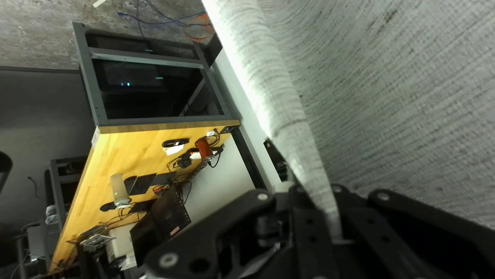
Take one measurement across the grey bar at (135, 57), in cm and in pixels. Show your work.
Actual size ≈ 82.3 cm
Opposite edges: (90, 52), (203, 65)
Apparent size = √((203 - 90)² + (65 - 52)²) = 114 px
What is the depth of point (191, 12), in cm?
210.8
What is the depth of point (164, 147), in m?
1.738
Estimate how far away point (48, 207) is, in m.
2.684
